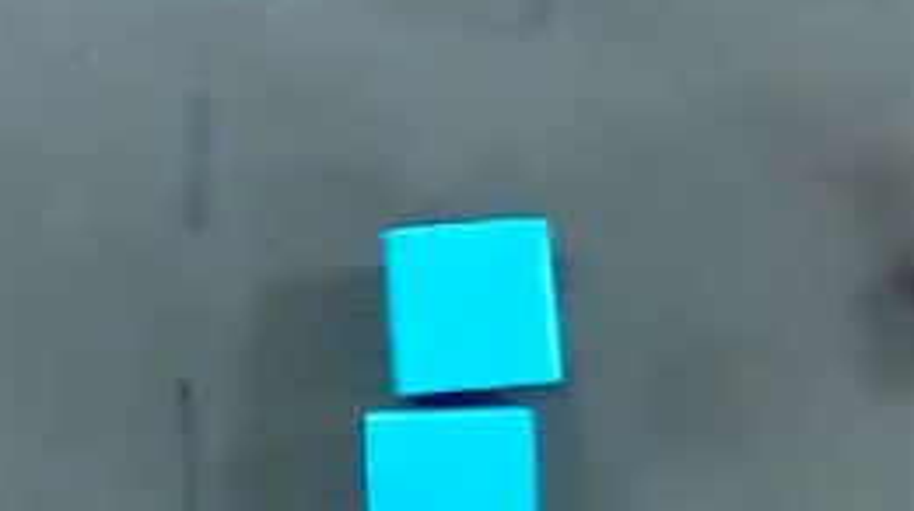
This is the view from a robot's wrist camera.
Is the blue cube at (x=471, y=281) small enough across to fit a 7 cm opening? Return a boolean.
True
